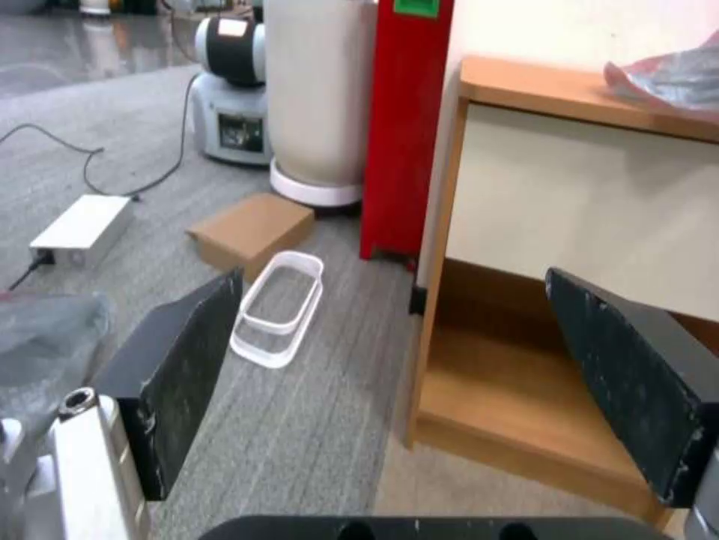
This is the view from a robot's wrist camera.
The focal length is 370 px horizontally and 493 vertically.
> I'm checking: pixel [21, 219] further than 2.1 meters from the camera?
No
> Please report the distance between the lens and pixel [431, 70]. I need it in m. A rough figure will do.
Roughly 0.83 meters.
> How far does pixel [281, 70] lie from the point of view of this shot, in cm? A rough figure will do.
I'd say 103 centimeters.
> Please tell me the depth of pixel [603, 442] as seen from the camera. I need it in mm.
The camera is 568 millimeters from pixel [603, 442].
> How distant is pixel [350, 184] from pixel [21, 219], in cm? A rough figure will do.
96 centimeters
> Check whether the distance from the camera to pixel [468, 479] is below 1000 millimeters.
Yes
